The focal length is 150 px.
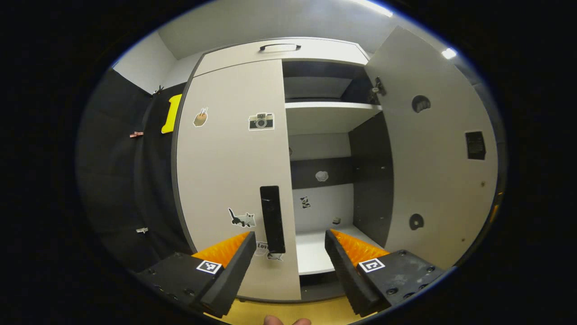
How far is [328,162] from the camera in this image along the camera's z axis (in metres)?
0.552

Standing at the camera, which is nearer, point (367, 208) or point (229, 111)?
point (229, 111)

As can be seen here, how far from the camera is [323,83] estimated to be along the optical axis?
1.367ft

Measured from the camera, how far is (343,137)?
55.5cm

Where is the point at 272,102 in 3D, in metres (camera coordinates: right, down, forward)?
(-0.032, -0.143, 0.265)

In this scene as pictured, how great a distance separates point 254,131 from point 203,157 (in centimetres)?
12.3

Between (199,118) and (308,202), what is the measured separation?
1.611 feet

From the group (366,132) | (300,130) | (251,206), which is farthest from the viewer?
(300,130)

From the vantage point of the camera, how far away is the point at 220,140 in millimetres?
260

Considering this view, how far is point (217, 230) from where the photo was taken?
0.824 feet

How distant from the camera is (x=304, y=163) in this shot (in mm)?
552

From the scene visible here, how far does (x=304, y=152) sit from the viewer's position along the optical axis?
21.85 inches

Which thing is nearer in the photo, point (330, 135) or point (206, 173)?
point (206, 173)

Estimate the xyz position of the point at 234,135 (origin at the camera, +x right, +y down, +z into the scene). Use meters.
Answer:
(-0.103, -0.065, 0.261)

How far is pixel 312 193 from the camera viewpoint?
547mm

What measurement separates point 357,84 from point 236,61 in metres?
0.372

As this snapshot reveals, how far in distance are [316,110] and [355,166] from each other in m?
0.305

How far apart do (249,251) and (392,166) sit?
340 millimetres

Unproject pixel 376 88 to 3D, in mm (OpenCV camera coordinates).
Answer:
(219, -214, 258)

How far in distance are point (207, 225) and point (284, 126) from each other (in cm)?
28.5

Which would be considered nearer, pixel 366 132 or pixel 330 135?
pixel 366 132

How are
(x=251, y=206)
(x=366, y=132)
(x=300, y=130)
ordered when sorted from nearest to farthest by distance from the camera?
(x=251, y=206)
(x=366, y=132)
(x=300, y=130)

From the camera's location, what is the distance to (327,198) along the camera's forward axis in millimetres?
545
